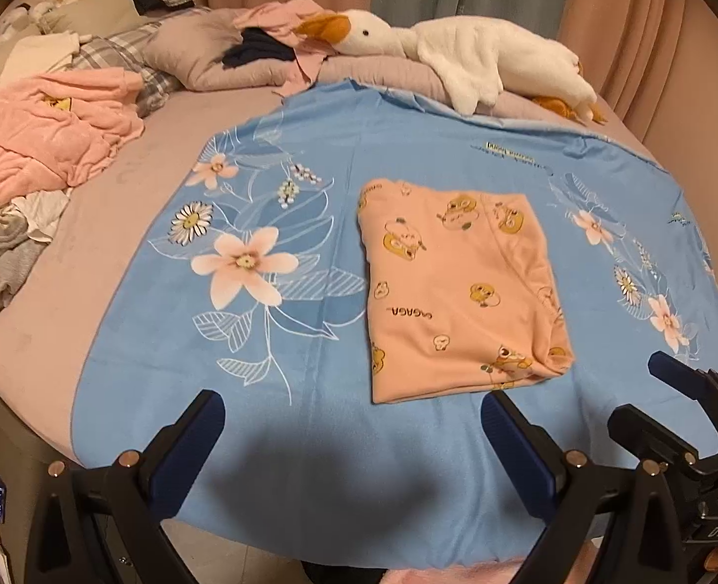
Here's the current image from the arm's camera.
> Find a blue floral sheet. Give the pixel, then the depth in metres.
(256, 379), 0.22 m
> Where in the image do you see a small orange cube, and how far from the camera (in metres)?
This image doesn't seem to have a small orange cube in it.
